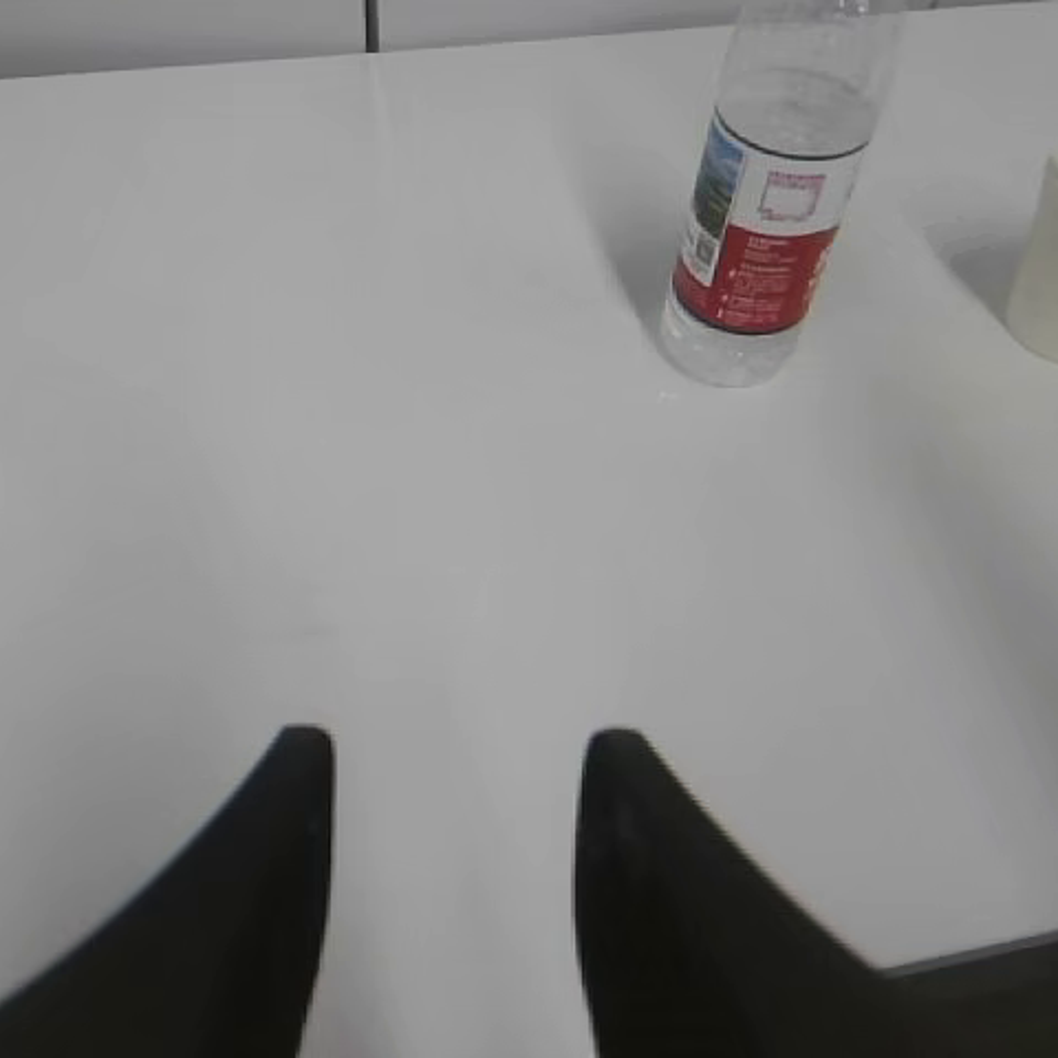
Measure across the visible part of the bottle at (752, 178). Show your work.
Actual size ≈ 5.6 cm
Edge pixels: (701, 166), (845, 201)
Size in pixels = √((845 - 701)² + (201 - 166)²) = 148 px
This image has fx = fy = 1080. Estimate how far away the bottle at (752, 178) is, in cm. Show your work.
Depth = focal length × actual size / size in pixels = 1080 × 5.6 / 148 = 40.9 cm
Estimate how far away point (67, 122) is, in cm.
62.9
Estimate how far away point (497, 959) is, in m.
0.324
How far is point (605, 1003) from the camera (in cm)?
10.5
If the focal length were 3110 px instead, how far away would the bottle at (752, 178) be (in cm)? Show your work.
Depth = focal length × actual size / size in pixels = 3110 × 5.6 / 148 = 117.7 cm
